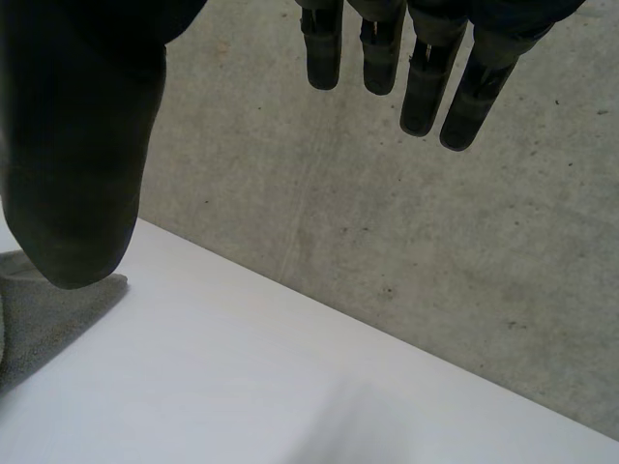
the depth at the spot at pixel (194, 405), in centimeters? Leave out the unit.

40

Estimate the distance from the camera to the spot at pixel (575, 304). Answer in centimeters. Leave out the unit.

57

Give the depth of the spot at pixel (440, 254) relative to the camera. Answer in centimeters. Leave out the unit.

64

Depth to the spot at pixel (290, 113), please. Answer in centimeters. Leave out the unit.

71

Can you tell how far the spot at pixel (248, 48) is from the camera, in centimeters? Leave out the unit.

73

